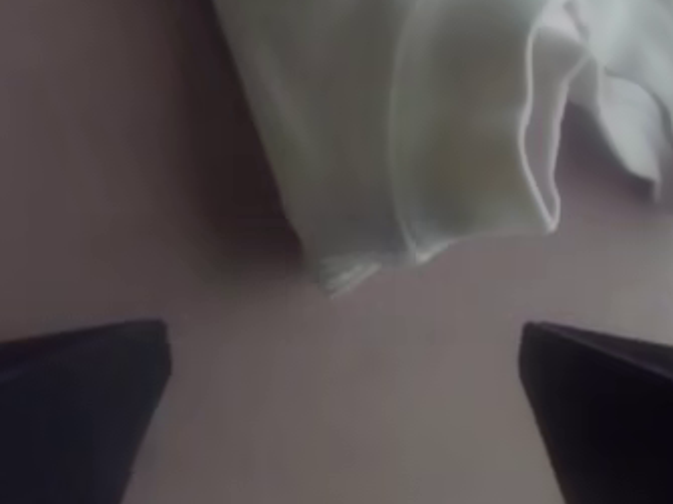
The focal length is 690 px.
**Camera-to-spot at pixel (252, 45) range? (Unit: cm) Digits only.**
13.5

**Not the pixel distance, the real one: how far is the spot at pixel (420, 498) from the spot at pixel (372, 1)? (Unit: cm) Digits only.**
13.3

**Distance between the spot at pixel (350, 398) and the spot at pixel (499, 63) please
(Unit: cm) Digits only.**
9.8

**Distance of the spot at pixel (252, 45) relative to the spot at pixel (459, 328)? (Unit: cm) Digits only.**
9.8

